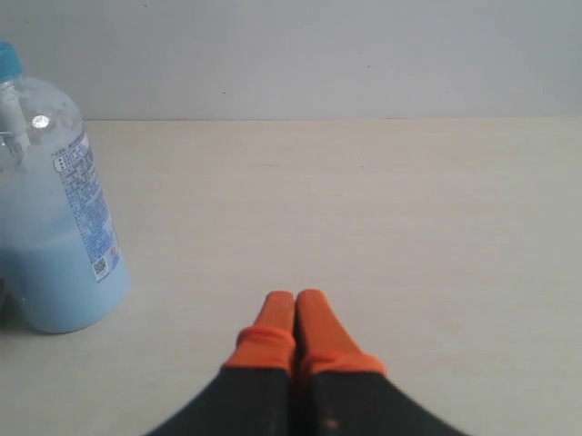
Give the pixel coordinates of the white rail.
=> Can't see any white rail.
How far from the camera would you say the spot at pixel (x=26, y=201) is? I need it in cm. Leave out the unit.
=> 29.3
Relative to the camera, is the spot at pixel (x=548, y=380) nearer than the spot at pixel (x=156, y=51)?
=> Yes.
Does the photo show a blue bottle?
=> Yes.
